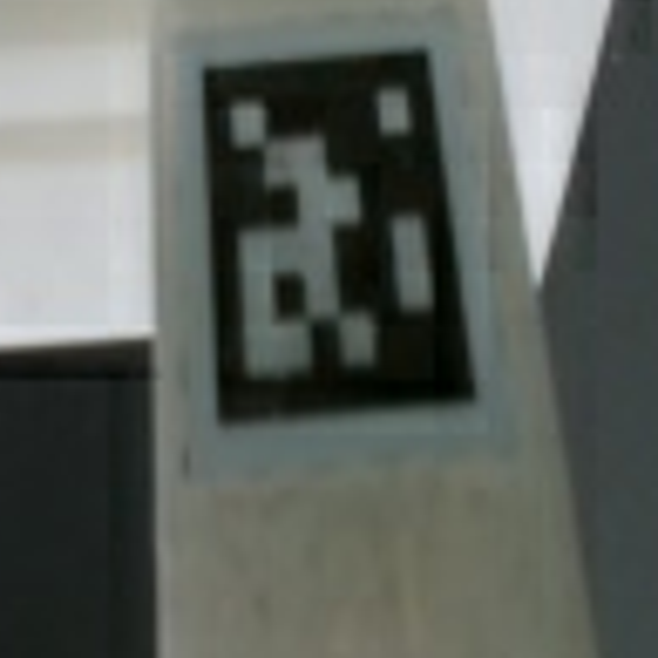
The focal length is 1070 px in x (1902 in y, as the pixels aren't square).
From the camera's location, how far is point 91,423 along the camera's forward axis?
0.207m

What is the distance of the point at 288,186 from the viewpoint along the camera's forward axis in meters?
0.091

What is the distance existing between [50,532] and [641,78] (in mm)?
125

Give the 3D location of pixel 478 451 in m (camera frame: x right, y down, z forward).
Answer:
(0.011, 0.005, 0.084)

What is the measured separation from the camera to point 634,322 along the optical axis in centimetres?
22.1

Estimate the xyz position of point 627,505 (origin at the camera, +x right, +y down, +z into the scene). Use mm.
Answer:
(66, 22, 248)

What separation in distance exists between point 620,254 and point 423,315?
13.3 cm

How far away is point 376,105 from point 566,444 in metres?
0.150

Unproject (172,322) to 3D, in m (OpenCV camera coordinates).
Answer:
(-0.013, 0.000, 0.085)

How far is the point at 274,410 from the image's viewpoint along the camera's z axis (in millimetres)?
83

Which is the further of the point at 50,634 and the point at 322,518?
the point at 50,634

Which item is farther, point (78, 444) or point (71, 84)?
point (78, 444)

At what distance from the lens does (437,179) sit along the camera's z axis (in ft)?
0.303

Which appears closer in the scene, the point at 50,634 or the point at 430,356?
the point at 430,356

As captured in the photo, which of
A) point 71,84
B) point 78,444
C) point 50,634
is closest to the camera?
point 71,84

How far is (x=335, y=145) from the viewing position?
0.303 ft

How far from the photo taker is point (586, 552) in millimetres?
254

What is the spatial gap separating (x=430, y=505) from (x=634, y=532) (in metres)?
0.183

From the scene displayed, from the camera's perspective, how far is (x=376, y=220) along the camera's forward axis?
3.56 inches

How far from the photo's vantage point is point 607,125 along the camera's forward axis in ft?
0.645

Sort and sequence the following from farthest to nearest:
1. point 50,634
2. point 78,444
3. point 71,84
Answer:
point 50,634 → point 78,444 → point 71,84
